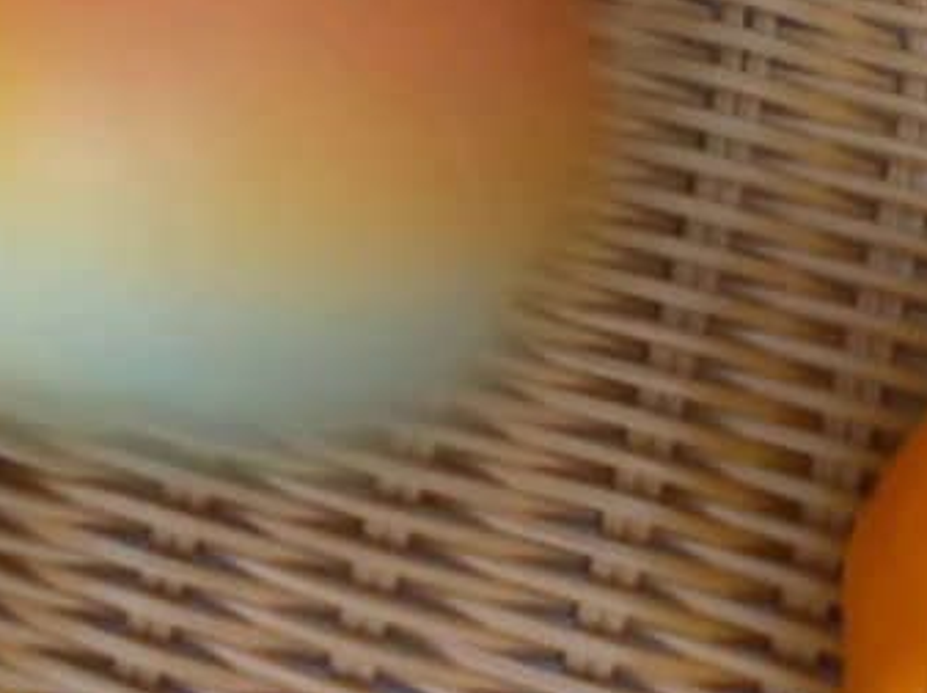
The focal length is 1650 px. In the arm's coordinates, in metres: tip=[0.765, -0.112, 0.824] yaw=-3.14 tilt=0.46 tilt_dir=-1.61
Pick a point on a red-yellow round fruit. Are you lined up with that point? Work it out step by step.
Red-yellow round fruit: pixel (229, 103)
Where the gripper would land: (297, 417)
Error right in the picture: about -0.008 m
Error up in the picture: about 0.035 m
Picture right, in the arm's axes = (cos(yaw), sin(yaw)) = (cos(-3.14), sin(-3.14)) = (-1.000, -0.002)
Picture up, in the arm's axes = (-sin(yaw), cos(yaw)) = (0.002, -1.000)
Move = error right * picture right + error up * picture up = -0.008 * (-1.000, -0.002) + 0.035 * (0.002, -1.000) = (0.008, -0.035) m
Goal = tip + move = (0.765, -0.112) + (0.008, -0.035) = (0.773, -0.147) m
Distance to move = sqrt(0.008^2 + (-0.035)^2) = 0.036 m
Lined up (within 0.02 m)? 0.036 >= 0.02, so no
